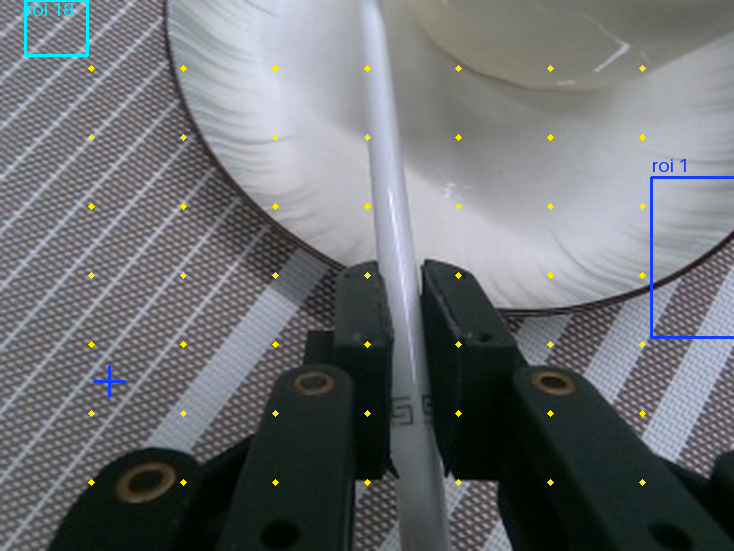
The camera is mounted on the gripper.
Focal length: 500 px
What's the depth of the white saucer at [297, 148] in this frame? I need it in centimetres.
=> 14.9 cm
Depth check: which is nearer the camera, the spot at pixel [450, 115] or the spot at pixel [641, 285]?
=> The spot at pixel [641, 285]
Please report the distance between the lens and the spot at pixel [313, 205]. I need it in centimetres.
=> 14.0 cm
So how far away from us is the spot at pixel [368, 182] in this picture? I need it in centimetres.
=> 15.0 cm
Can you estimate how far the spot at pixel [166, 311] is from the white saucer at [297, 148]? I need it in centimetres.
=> 6.2 cm
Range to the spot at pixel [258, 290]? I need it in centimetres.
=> 14.7 cm
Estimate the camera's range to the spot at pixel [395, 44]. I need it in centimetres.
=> 16.3 cm
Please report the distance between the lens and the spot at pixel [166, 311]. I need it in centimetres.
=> 14.4 cm
